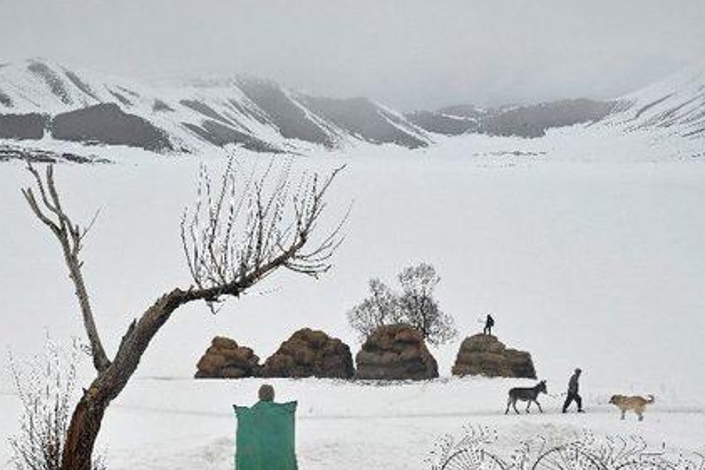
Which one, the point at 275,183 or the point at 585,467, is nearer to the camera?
the point at 585,467

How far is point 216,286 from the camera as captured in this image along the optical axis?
10219 millimetres

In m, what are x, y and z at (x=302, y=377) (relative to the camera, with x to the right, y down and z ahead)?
(-2.09, 5.94, 27.42)

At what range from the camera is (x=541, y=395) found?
875 inches

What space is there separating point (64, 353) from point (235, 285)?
2439 centimetres

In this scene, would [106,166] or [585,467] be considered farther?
[106,166]

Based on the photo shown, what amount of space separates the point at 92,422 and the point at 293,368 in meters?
18.0

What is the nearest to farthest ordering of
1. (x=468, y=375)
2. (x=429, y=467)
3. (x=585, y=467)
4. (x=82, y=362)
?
(x=585, y=467) → (x=429, y=467) → (x=468, y=375) → (x=82, y=362)

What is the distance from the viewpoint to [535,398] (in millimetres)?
19239

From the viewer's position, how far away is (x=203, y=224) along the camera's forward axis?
52686 mm

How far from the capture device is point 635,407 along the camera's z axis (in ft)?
59.5

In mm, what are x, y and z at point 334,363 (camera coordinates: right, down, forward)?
(-779, 5496, 27969)

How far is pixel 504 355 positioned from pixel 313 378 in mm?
7818

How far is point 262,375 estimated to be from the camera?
2812 cm

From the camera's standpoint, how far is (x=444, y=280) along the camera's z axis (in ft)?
145

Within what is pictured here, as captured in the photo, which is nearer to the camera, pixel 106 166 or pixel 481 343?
pixel 481 343

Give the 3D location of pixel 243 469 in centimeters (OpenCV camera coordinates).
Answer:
(-144, 310, 867)

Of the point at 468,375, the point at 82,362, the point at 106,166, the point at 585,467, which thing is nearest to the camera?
the point at 585,467

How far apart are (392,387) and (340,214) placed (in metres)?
35.4

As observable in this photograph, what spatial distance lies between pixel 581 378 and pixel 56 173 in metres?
61.4

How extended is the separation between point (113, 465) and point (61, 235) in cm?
442

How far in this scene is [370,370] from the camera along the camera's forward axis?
27030mm

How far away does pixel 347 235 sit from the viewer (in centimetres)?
5398
